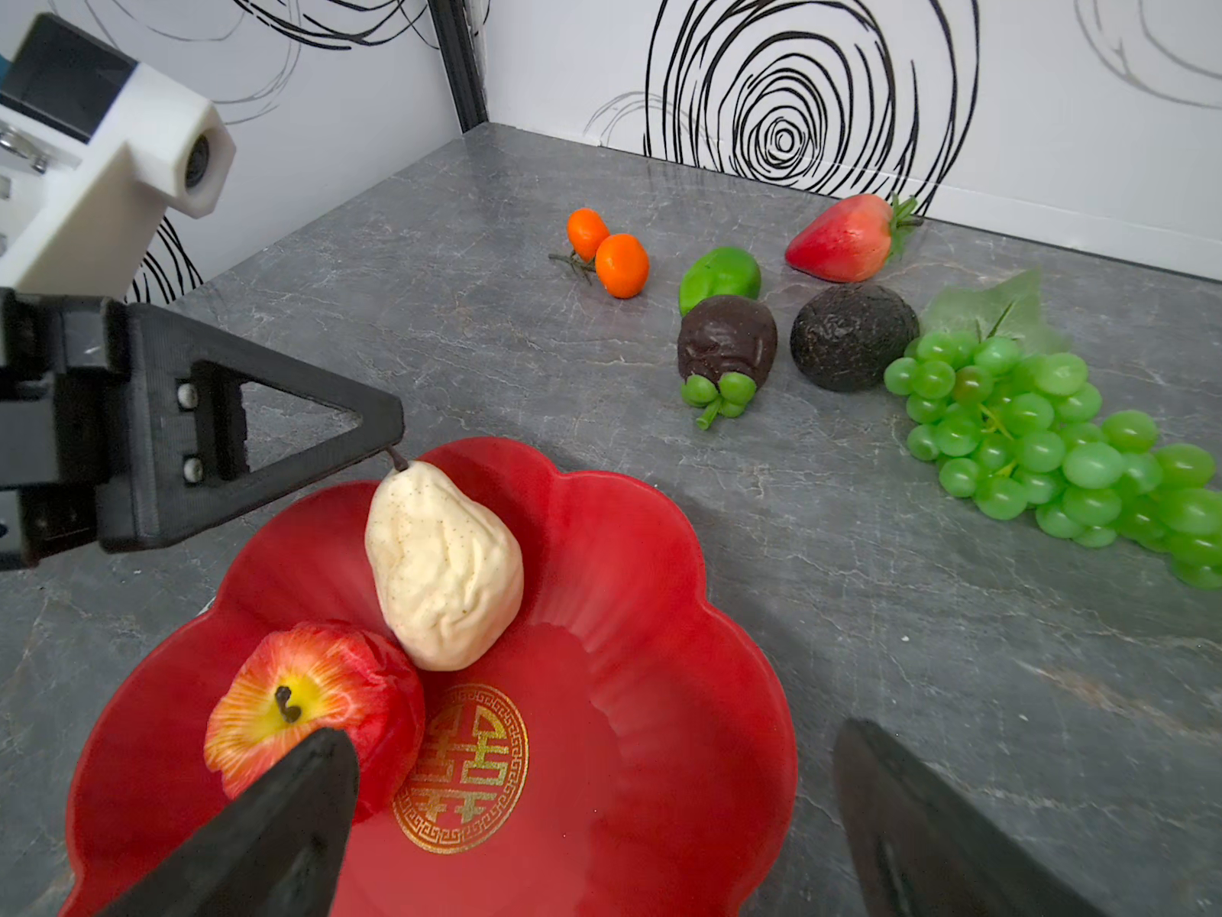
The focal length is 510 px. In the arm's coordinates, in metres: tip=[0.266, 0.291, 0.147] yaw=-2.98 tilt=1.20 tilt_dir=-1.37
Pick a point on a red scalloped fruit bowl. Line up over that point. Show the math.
Red scalloped fruit bowl: at (601, 788)
Spot straight below the gripper: (627, 843)
Error right in the image ≈ -0.010 m
Error up in the image ≈ 0.019 m
Image right, in the arm's axes = (cos(yaw), sin(yaw)) = (cos(-2.98), sin(-2.98)) = (-0.987, -0.161)
Image up, in the arm's axes = (-sin(yaw), cos(yaw)) = (0.161, -0.987)
Move = error right · image right + error up · image up = -0.010 · (-0.987, -0.161) + 0.019 · (0.161, -0.987) = (0.013, -0.017) m
New position = tip + move = (0.266, 0.291) + (0.013, -0.017) = (0.279, 0.274) m
Length of the move = √(0.013² + (-0.017)²) = 0.021 m
Lined up to begin with (within 0.02 m)? 0.021 ≥ 0.02, so no
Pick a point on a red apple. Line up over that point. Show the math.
Red apple: at (326, 676)
Spot straight below the gripper: (627, 843)
Error right in the image ≈ -0.101 m
Error up in the image ≈ 0.042 m
Image right, in the arm's axes = (cos(yaw), sin(yaw)) = (cos(-2.98), sin(-2.98)) = (-0.987, -0.161)
Image up, in the arm's axes = (-sin(yaw), cos(yaw)) = (0.161, -0.987)
Move = error right · image right + error up · image up = -0.101 · (-0.987, -0.161) + 0.042 · (0.161, -0.987) = (0.106, -0.025) m
New position = tip + move = (0.266, 0.291) + (0.106, -0.025) = (0.372, 0.266) m
Length of the move = √(0.106² + (-0.025)²) = 0.109 m
Lined up to begin with (within 0.02 m)? 0.109 ≥ 0.02, so no
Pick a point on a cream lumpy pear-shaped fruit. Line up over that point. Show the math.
Cream lumpy pear-shaped fruit: at (443, 552)
Spot straight below the gripper: (627, 843)
Error right in the image ≈ -0.064 m
Error up in the image ≈ 0.083 m
Image right, in the arm's axes = (cos(yaw), sin(yaw)) = (cos(-2.98), sin(-2.98)) = (-0.987, -0.161)
Image up, in the arm's axes = (-sin(yaw), cos(yaw)) = (0.161, -0.987)
Move = error right · image right + error up · image up = -0.064 · (-0.987, -0.161) + 0.083 · (0.161, -0.987) = (0.077, -0.072) m
New position = tip + move = (0.266, 0.291) + (0.077, -0.072) = (0.343, 0.219) m
Length of the move = √(0.077² + (-0.072)²) = 0.105 m
Lined up to begin with (within 0.02 m)? 0.105 ≥ 0.02, so no
